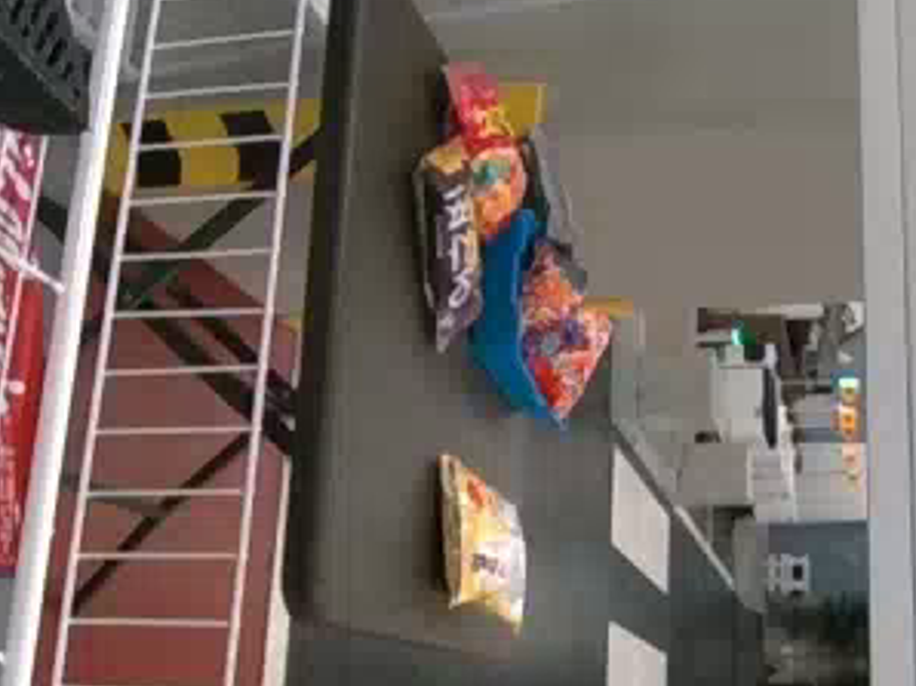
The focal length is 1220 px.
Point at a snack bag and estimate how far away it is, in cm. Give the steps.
Pixel: (447, 219)
Endpoints: (442, 149), (457, 336)
Span in pixels = sqrt((457 - 442)^2 + (336 - 149)^2) = 188 px
Actual span ≈ 23.5 cm
Depth = focal length * actual span / span in pixels = 1220 * 23.5 / 188 = 152.5 cm
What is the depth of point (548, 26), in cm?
182.6
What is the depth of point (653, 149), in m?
1.90
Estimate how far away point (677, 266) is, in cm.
226.3
